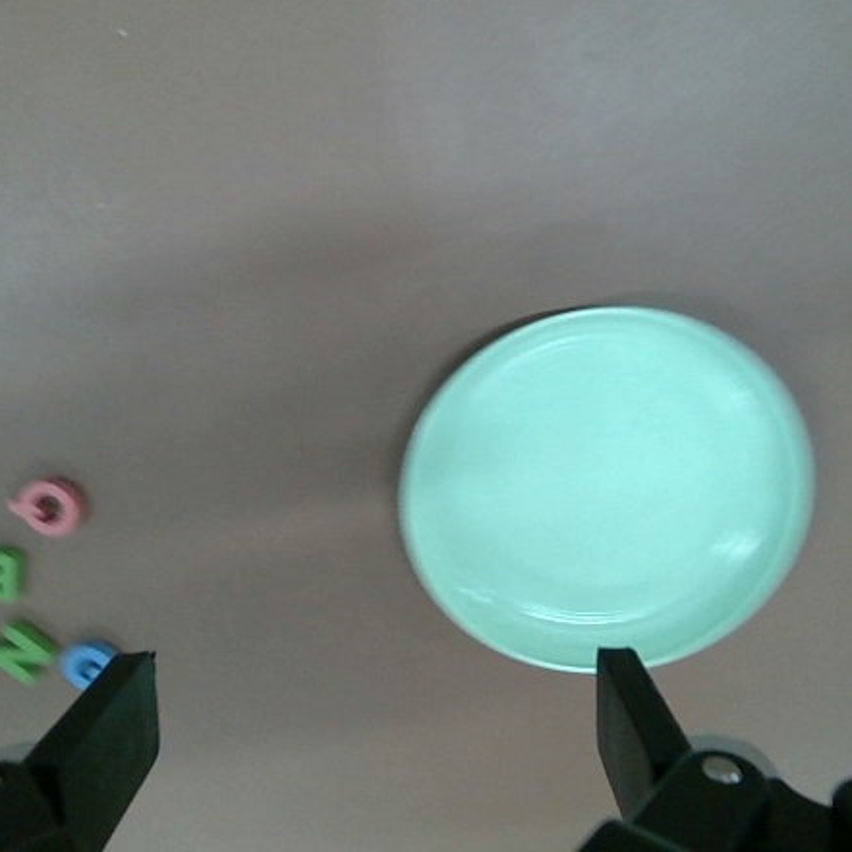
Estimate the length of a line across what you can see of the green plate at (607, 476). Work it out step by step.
Actual size ~ 20.3 cm
Edges: (400, 512), (812, 464)
Apparent size = sqrt((812 - 400)**2 + (512 - 464)**2) = 415 px
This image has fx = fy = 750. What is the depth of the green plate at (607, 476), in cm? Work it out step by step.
Distance = focal length * actual size / apparent size = 750 * 20.3 / 415 = 36.7 cm
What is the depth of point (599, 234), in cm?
36.1
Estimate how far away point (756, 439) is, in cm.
37.5
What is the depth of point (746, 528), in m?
0.39
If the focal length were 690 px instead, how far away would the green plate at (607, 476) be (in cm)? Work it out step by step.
Distance = focal length * actual size / apparent size = 690 * 20.3 / 415 = 33.8 cm
